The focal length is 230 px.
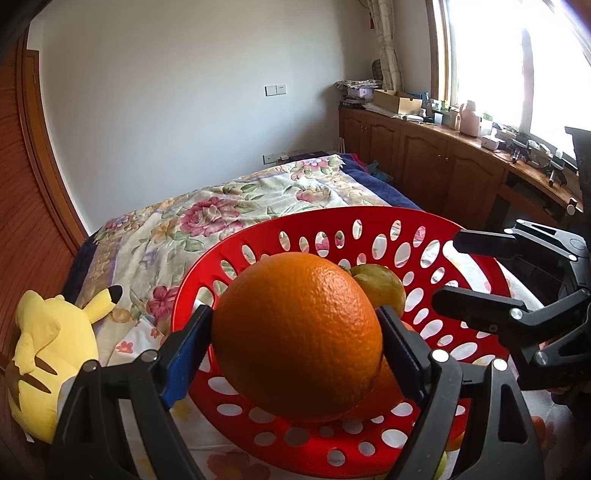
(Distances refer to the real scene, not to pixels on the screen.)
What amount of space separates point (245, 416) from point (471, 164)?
1370 millimetres

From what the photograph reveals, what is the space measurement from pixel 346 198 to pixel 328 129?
51.57 inches

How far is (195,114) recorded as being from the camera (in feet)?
4.74

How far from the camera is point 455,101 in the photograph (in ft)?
4.03

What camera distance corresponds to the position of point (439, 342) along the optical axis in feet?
0.52

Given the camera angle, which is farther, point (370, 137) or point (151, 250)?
point (370, 137)

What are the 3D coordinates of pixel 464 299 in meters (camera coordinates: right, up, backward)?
(0.084, -0.029, -0.090)

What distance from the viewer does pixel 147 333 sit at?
0.48 m

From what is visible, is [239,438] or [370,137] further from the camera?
[370,137]

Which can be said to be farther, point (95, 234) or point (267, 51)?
point (267, 51)

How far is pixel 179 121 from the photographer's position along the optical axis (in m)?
1.42

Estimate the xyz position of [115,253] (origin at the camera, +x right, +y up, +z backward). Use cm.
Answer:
(-72.1, -4.8, -72.5)

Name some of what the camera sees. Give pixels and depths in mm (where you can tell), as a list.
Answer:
- red perforated basket (373, 225): 235 mm
- yellow plush toy (51, 350)

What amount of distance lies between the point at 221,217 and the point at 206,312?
2.850 feet

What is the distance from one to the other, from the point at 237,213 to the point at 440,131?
122.2 centimetres

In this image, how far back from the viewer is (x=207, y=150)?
1.65 m

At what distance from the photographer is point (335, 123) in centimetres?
193.6

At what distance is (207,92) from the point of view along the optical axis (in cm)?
138.1
